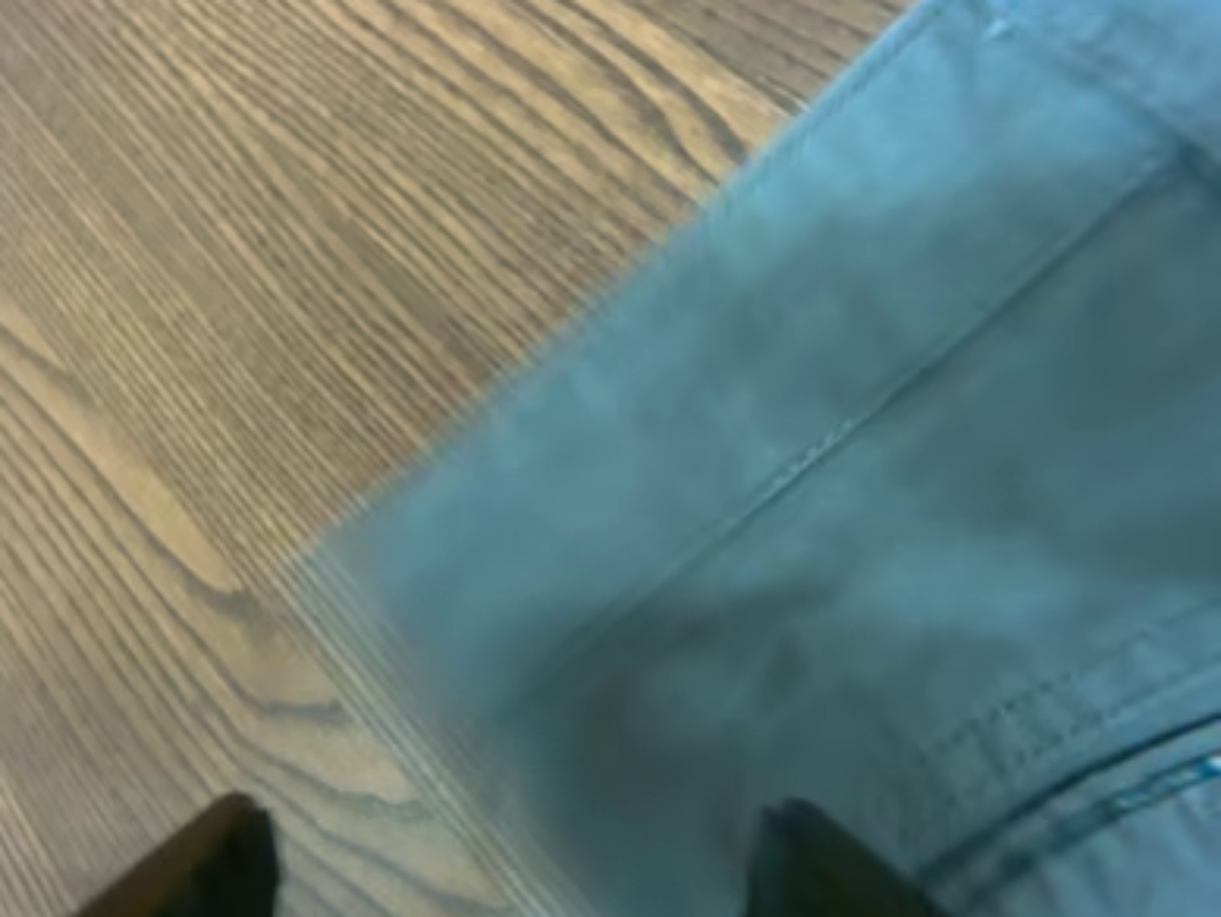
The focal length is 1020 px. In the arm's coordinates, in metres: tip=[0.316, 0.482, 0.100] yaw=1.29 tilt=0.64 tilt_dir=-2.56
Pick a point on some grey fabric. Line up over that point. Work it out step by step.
Grey fabric: pixel (1015, 444)
Going straight down, the gripper lands at: (794, 656)
Offset right in the picture: about 0.036 m
Offset up in the picture: about 0.038 m
Picture right, in the arm's axes = (cos(yaw), sin(yaw)) = (cos(1.29), sin(1.29)) = (0.277, 0.961)
Picture up, in the arm's axes = (-sin(yaw), cos(yaw)) = (-0.961, 0.277)
Move = offset right * picture right + offset up * picture up = 0.036 * (0.277, 0.961) + 0.038 * (-0.961, 0.277) = (-0.027, 0.045) m
New position = tip + move = (0.316, 0.482) + (-0.027, 0.045) = (0.289, 0.527) m
Distance to move = sqrt((-0.027)^2 + 0.045^2) = 0.052 m
Lined up before moving (within 0.02 m)? 0.052 >= 0.02, so no
